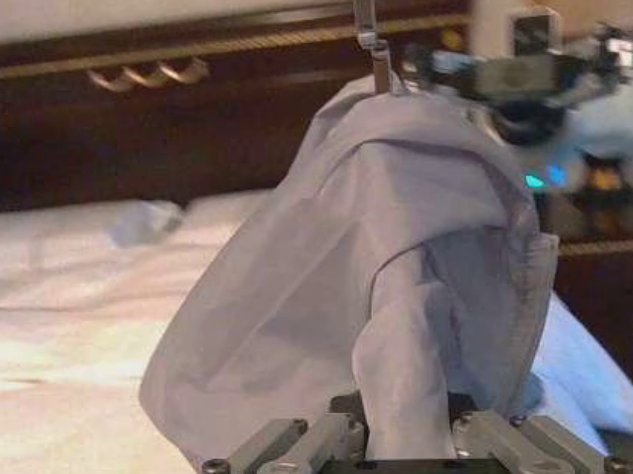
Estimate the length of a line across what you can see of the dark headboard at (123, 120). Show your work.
Real size ≈ 50.2 cm
Edges: (112, 31), (133, 196)
Size in the image = sqrt((133 - 112)^2 + (196 - 31)^2) = 166 px
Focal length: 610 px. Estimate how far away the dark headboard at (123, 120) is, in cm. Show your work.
Distance = focal length * real size / size in the image = 610 * 50.2 / 166 = 184.5 cm
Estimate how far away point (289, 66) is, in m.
1.791
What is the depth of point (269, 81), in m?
1.810
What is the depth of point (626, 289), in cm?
145.0
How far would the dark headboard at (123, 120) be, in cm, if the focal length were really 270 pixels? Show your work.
Distance = focal length * real size / size in the image = 270 * 50.2 / 166 = 81.7 cm
